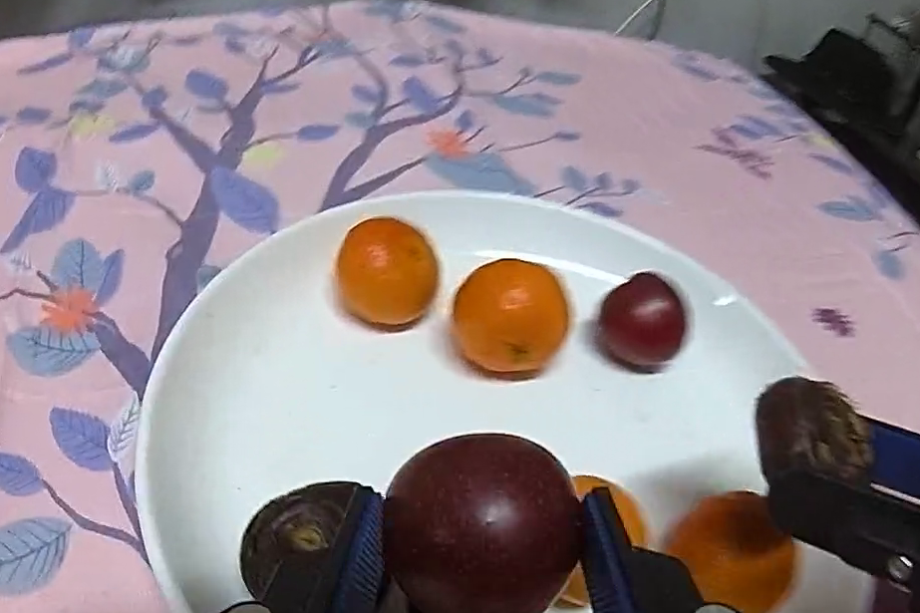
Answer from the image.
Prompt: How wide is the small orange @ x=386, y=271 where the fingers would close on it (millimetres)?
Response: Roughly 40 mm.

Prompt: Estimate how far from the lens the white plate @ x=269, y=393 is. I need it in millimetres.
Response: Depth: 210 mm.

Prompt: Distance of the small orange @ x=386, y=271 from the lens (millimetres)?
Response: It's roughly 229 mm from the lens.

